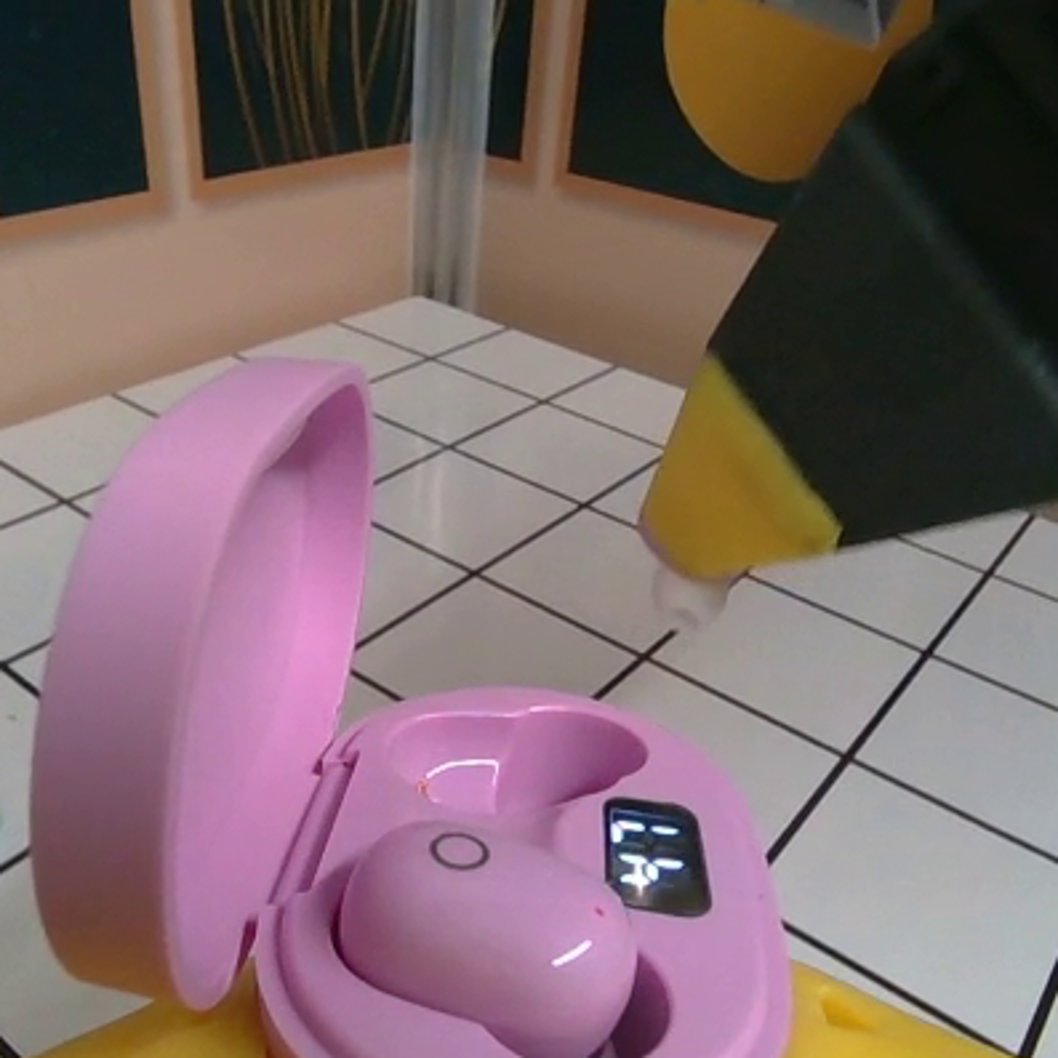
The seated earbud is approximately 0.5 inches in width.
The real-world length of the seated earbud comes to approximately 0.8 inches.
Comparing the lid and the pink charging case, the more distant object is the pink charging case.
